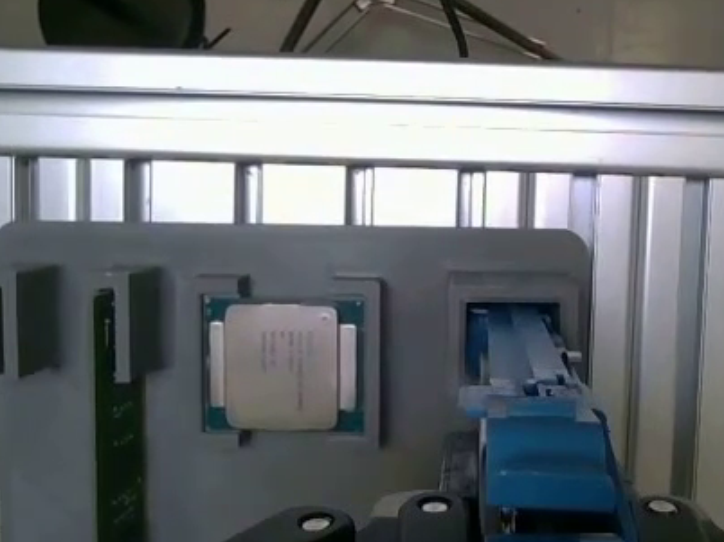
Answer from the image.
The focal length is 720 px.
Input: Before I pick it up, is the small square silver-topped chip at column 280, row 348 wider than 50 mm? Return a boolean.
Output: False
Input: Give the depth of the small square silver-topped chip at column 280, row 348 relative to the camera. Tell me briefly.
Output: Depth: 234 mm.
